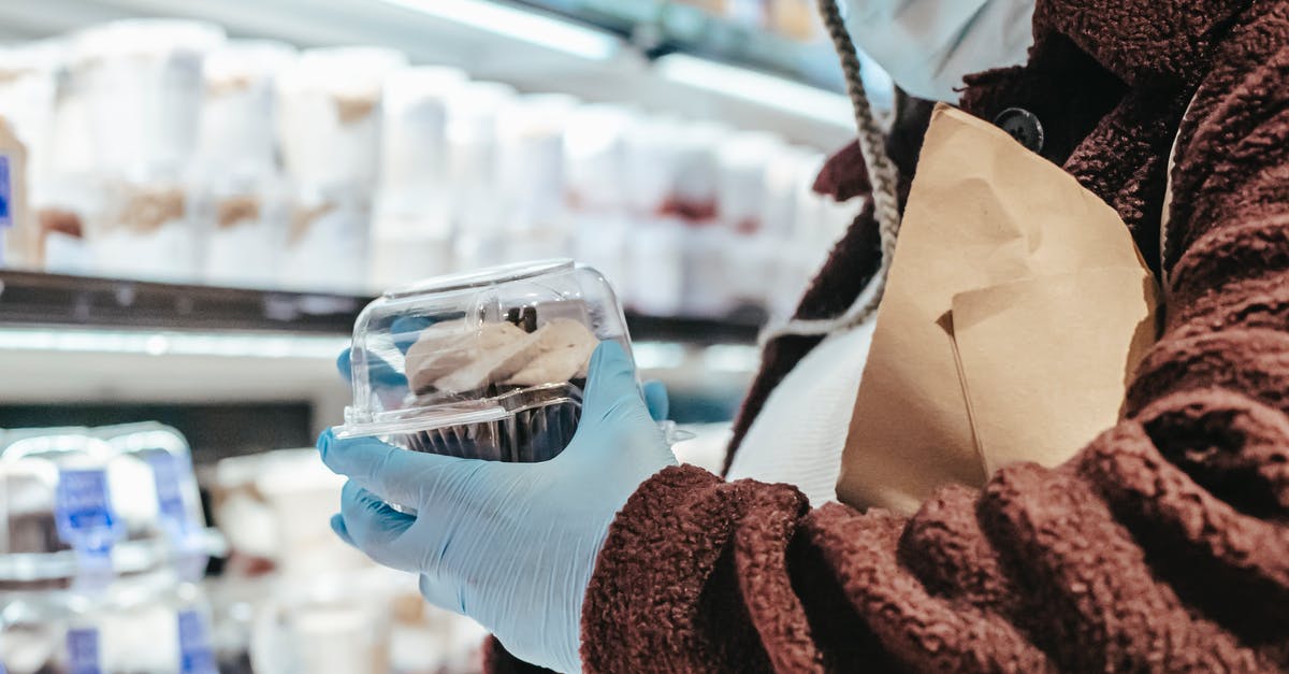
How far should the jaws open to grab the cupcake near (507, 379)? Approximately 7.3 cm.
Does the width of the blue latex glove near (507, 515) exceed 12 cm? no
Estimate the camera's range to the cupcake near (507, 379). I'd estimate 73.4 cm.
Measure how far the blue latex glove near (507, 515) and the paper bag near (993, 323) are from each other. Best guess: 20.8 cm.
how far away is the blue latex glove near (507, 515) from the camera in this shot 70.2 cm from the camera.
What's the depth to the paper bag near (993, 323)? Somewhere near 65.2 cm.
